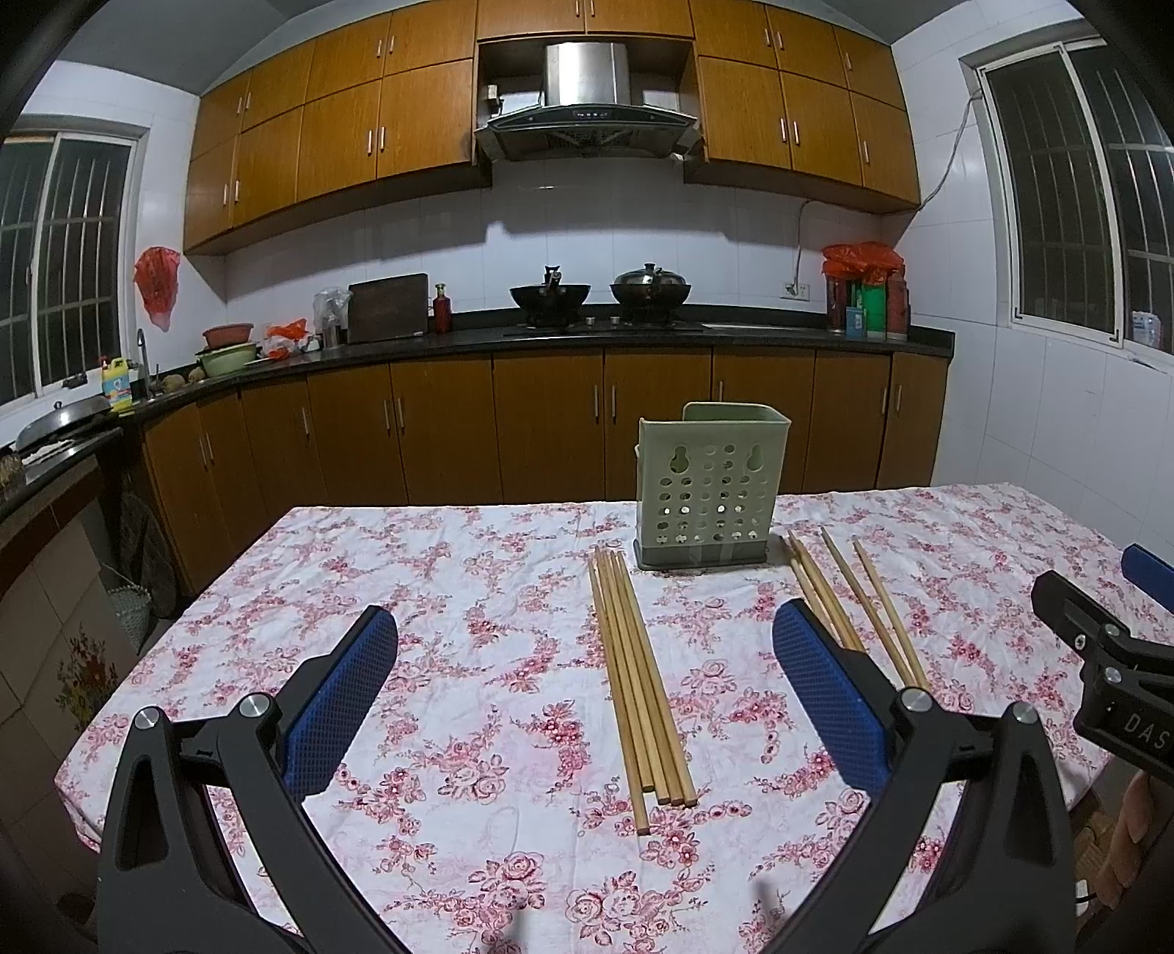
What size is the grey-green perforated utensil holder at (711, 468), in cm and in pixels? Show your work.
True size ≈ 15.6 cm
Edges: (711, 566), (714, 402)
Size in the image = √((714 − 711)² + (566 − 402)²) = 164 px
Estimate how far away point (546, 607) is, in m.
0.366
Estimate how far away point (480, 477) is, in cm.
164.0
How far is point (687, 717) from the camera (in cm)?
25.2
